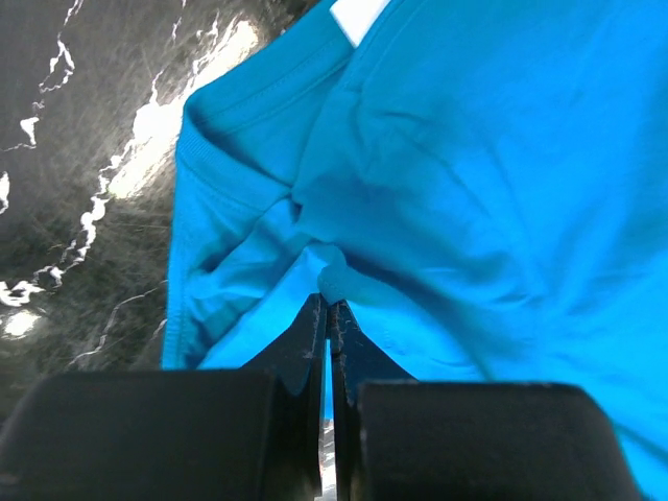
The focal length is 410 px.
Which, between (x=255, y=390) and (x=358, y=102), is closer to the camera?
(x=255, y=390)

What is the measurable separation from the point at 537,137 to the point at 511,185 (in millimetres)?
21

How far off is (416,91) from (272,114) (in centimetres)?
5.7

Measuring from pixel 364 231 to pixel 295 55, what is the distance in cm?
7.4

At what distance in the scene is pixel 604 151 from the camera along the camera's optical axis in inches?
6.68

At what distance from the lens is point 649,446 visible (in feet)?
0.831

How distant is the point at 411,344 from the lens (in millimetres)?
187

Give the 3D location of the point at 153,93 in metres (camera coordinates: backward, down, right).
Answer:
(-0.162, -0.065, -0.073)

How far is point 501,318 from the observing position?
204 mm

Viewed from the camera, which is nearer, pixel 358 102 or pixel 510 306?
pixel 358 102

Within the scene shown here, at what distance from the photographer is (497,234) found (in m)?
0.183

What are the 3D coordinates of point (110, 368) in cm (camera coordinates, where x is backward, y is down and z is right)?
(-23.2, 6.6, -13.0)

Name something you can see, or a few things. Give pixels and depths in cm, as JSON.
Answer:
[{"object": "white label", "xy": [357, 16], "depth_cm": 14.2}]

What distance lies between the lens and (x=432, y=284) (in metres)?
0.186

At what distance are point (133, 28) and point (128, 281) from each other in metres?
0.115

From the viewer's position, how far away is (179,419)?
1.23 inches

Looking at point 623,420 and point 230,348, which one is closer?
point 230,348

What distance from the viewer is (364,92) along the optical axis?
0.155m
